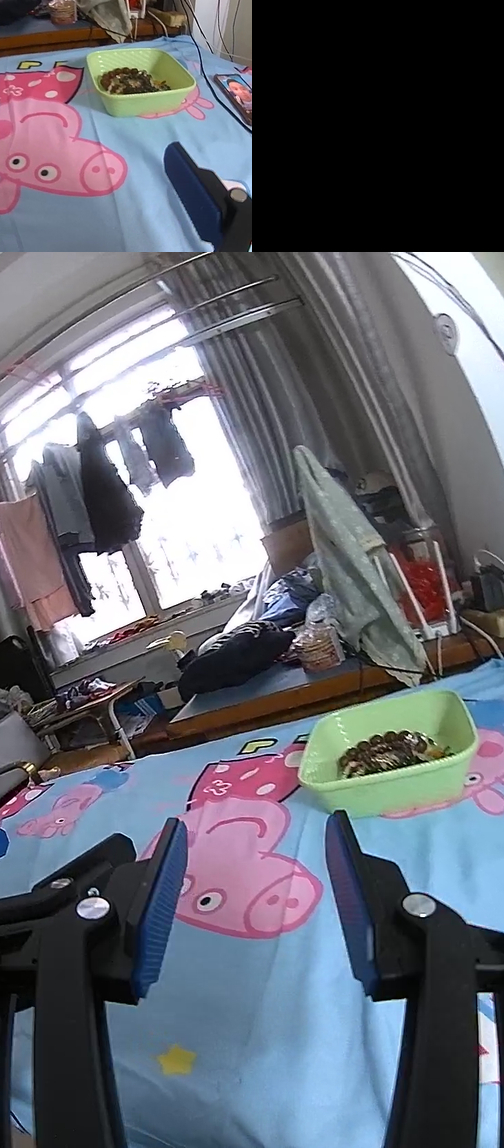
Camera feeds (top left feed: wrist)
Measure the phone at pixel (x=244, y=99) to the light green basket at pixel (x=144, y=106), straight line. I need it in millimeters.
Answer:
Estimated: 224 mm.
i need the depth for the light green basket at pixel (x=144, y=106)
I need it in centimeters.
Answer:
37.4 cm, roughly.
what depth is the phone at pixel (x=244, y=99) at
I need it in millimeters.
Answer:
The phone at pixel (x=244, y=99) sits about 438 mm away.
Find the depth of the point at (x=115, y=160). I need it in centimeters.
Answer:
Roughly 31.7 cm from the viewpoint.
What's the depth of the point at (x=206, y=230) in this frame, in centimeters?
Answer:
Depth: 7.9 cm.
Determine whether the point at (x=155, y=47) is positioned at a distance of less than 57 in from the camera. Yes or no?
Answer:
yes
